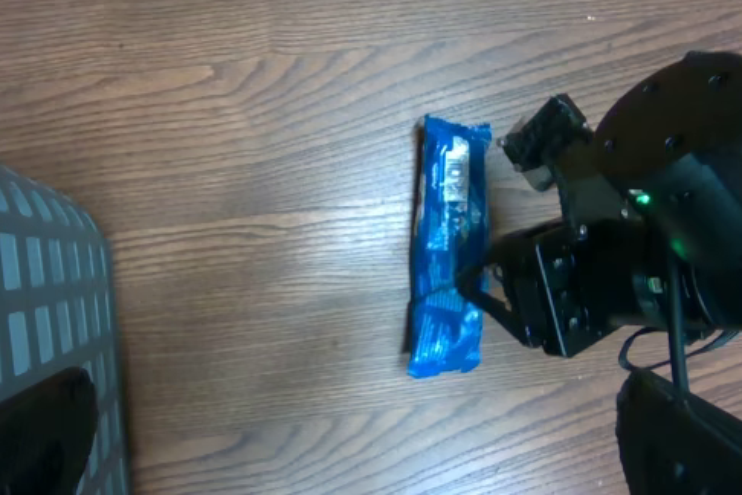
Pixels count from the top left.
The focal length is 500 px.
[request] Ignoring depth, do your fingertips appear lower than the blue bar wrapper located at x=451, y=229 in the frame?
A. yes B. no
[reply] A
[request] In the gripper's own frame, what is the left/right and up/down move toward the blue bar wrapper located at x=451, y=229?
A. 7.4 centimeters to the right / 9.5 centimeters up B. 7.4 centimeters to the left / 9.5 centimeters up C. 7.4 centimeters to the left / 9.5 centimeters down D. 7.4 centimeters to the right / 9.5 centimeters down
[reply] D
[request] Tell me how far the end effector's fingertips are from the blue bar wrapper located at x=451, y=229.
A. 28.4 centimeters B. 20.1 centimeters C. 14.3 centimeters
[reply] A
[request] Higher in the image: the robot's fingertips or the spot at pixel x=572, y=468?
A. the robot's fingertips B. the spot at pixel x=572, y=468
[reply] A
